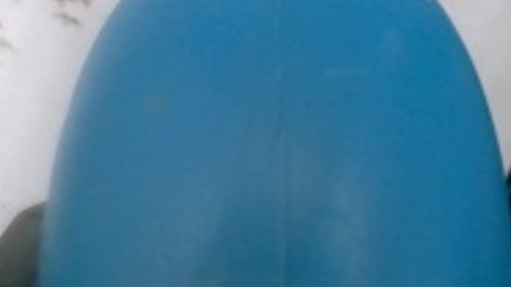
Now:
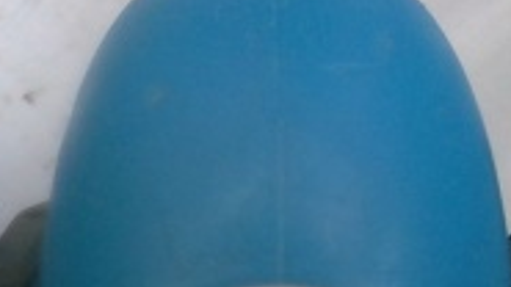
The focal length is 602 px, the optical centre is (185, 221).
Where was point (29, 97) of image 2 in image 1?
out of view
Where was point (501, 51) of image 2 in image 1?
out of view
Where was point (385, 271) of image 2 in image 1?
moved
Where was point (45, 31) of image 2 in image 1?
out of view
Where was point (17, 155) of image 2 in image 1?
out of view
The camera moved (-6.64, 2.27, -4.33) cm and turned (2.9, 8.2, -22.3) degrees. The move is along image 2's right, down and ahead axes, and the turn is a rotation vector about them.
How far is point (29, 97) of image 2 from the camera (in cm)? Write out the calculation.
Match in image 1: out of view, so can't triangulate
Estimated depth ≈ 36.4 cm
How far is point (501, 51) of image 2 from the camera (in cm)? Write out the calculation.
Match in image 1: out of view, so can't triangulate
Estimated depth ≈ 33.7 cm
